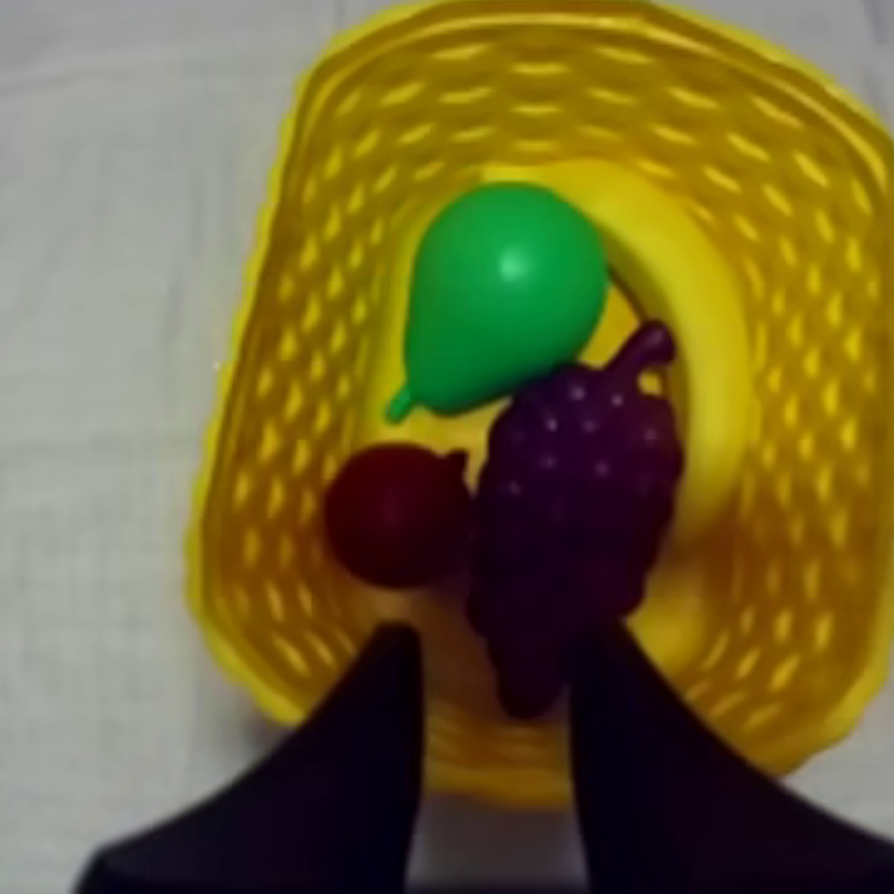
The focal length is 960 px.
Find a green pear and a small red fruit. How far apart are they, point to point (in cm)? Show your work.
Green pear: pixel (500, 295), depth ≈ 28.9 cm
Small red fruit: pixel (396, 517), depth ≈ 28.6 cm
Offset across the image ≈ 7.4 cm
Depth offset = 28.9 − 28.6 = 0.3 cm
Straight-line distance = √(offset across the image² + depth offset²) = √(7.4² + 0.3²) = 7.4 cm
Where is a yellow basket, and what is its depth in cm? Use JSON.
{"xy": [843, 166], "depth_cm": 27.9}
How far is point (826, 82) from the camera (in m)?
0.26
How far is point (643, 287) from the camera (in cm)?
32.0
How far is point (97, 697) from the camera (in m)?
0.31
